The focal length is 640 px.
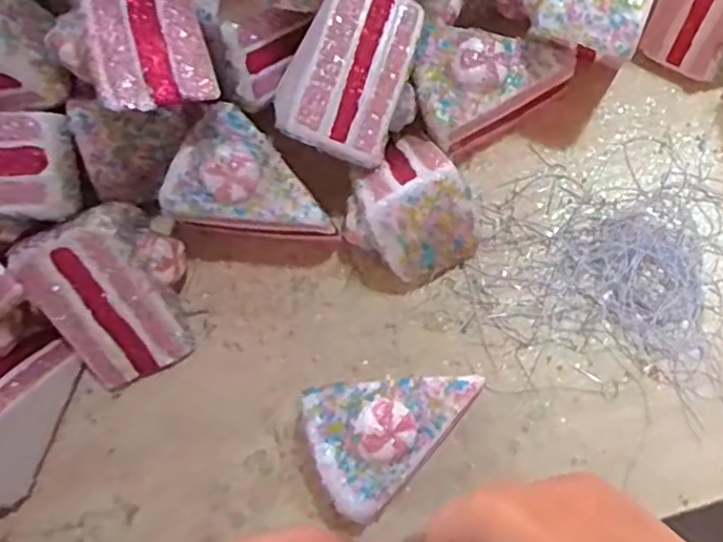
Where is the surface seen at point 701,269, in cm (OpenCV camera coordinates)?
(19.2, 0.0, 33.5)

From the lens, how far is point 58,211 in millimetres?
346

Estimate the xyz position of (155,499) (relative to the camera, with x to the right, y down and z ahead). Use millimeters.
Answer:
(-105, 120, 376)

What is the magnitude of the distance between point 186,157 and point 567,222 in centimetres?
20.7

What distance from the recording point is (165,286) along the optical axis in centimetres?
37.1

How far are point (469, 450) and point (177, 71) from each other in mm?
237

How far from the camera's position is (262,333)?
1.252ft

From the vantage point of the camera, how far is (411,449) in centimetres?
30.2

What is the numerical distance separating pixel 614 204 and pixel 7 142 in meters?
0.306

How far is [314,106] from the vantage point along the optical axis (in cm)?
32.0

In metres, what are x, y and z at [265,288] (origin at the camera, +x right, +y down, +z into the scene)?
(-0.051, 0.009, 0.386)

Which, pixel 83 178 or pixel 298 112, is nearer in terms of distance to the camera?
pixel 298 112

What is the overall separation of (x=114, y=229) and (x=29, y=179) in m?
0.042

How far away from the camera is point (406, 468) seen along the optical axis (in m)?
0.303

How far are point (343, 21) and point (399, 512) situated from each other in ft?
0.825

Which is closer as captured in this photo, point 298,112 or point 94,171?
point 298,112

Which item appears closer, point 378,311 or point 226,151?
point 226,151

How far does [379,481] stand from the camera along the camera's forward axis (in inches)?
11.94

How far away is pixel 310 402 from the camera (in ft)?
1.038

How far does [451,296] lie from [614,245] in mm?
96

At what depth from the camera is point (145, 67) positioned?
1.037ft
